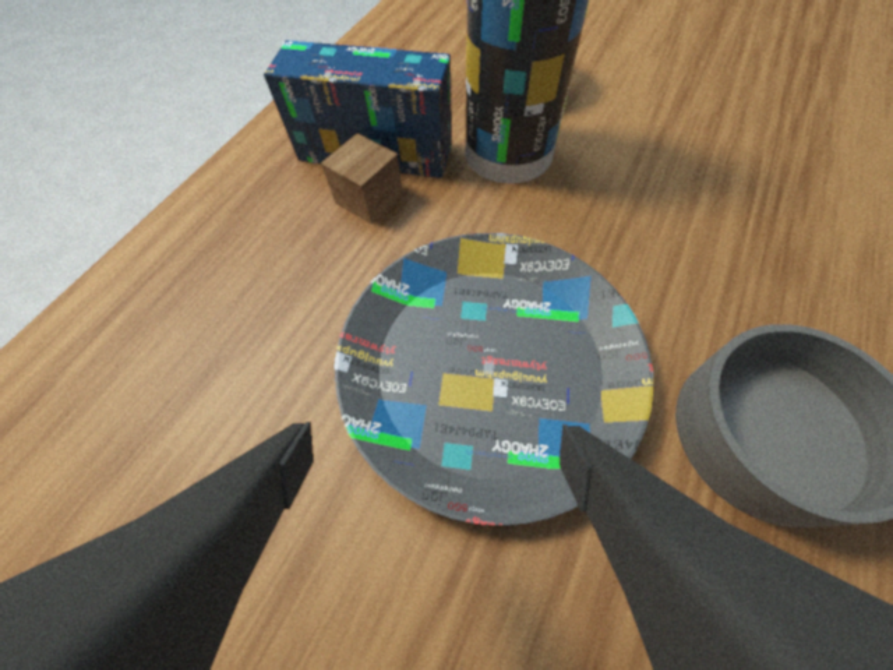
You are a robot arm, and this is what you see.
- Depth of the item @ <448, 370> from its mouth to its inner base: 0.013 meters
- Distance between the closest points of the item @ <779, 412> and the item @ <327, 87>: 0.196 meters
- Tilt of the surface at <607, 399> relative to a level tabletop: 32 deg
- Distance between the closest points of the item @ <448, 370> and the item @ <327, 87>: 0.065 meters
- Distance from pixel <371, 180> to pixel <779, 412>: 0.247 meters
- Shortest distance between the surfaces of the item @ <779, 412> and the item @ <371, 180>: 0.204 meters
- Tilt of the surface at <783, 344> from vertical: 0 deg
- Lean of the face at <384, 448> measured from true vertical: 56 deg
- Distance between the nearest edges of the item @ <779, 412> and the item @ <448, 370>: 0.017 meters
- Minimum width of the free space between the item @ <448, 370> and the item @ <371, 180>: 0.046 meters
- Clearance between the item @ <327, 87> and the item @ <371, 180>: 0.005 meters
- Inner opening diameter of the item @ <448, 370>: 0.155 meters
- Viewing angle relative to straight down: 28 deg
